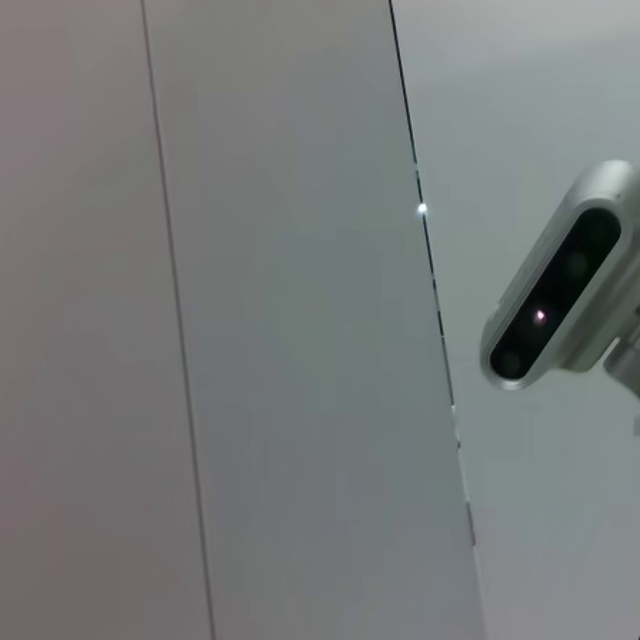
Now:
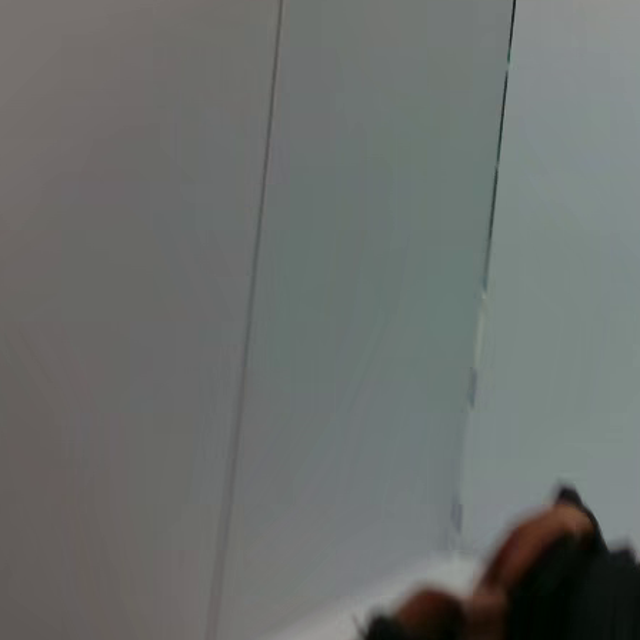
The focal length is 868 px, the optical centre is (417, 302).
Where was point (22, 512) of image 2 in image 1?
out of view
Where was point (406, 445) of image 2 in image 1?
[414, 605]
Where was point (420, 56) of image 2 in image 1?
[328, 205]
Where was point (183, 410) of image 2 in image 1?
out of view
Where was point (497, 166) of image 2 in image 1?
[436, 288]
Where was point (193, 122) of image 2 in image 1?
[95, 336]
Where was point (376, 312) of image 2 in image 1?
[345, 473]
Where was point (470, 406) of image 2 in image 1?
[474, 541]
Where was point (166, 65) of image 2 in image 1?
[52, 287]
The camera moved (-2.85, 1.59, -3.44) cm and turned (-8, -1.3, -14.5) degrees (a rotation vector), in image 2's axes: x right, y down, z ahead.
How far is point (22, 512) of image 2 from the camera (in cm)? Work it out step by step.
Match in image 1: out of view, so can't triangulate
Estimated depth ≈ 48.4 cm
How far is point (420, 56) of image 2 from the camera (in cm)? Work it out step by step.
Match in image 1: (328, 205)
Lens distortion: small
Without the rotation = (328, 205) rotated by (8, 1.3, 14.5) degrees = (389, 64)
Shift in x = 389 − 420 = -31 px
Pixels from centre = 389 − 417 = -28 px
Depth = (focal length × move right − pixels from centre × move ahead) / shift = (868 × (-2.85) − (-28) × (-3.44)) / (-31) = (-2473.8 − 96.32) / (-31) = -2570.12 / (-31) = 82.9 cm
